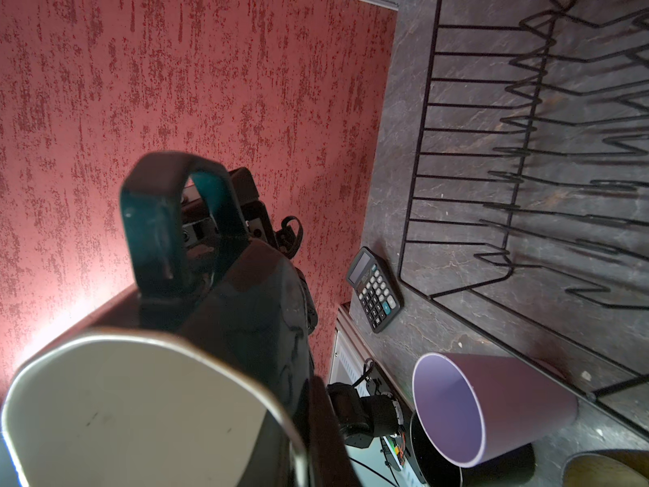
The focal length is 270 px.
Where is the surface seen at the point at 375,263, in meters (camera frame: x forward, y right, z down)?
(0.598, 0.104, 0.038)

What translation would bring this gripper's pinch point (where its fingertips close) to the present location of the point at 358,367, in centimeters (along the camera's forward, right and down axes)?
(59.9, 9.1, 23.5)

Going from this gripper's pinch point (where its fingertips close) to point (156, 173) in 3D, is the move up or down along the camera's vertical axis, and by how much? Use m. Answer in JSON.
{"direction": "up", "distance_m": 0.066}

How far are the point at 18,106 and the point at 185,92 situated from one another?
309 millimetres

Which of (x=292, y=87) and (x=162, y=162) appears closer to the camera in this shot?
(x=162, y=162)

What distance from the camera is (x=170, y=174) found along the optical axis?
6.6 cm

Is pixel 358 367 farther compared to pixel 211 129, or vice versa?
pixel 358 367

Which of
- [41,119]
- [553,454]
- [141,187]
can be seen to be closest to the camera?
[141,187]

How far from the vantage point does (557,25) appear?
0.315m

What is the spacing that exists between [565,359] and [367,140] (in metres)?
0.559

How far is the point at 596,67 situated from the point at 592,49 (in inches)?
0.69

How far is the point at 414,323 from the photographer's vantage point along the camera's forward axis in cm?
51.7

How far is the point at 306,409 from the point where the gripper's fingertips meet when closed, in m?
0.023

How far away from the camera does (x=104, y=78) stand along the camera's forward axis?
48.8 cm

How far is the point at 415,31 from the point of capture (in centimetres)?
53.2

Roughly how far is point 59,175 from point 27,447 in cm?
66.9

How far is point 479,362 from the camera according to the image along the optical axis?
0.283 metres

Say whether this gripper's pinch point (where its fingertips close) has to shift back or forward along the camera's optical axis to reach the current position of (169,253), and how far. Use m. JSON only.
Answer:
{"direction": "back", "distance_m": 0.030}

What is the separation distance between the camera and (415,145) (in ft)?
1.729

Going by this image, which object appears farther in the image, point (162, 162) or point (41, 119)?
point (41, 119)

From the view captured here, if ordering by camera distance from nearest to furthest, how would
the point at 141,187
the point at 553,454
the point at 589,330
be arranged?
the point at 141,187
the point at 589,330
the point at 553,454

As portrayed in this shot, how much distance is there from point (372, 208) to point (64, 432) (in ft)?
2.064

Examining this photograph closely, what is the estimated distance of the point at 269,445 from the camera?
0.064m

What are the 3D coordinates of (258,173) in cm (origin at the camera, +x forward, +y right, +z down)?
(64.4, -16.2, -16.0)

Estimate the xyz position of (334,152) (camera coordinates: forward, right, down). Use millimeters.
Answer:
(694, 21, -215)

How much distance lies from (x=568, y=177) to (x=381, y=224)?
0.344 meters

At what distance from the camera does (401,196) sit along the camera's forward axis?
0.562 m
